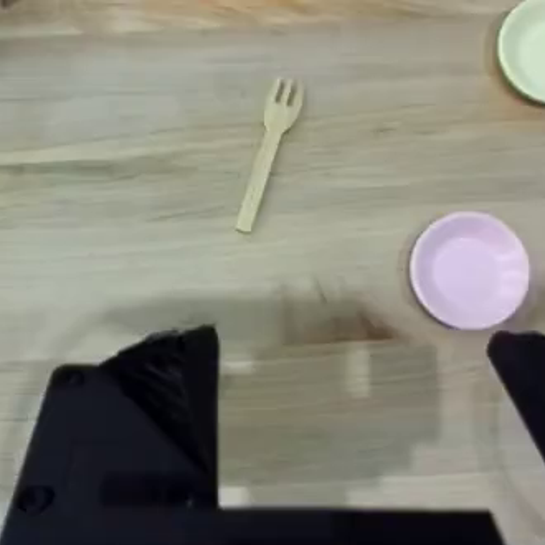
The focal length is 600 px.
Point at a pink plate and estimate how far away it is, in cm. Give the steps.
Position in the image: (471, 268)
Opposite edges: (408, 270), (529, 270)
Size in the image = 529 - 408 = 121 px
True size: about 8.2 cm
Depth = focal length * true size / size in the image = 600 * 8.2 / 121 = 40.7 cm
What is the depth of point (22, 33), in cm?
42.7
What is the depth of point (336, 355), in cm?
40.6
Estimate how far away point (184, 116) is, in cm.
42.1
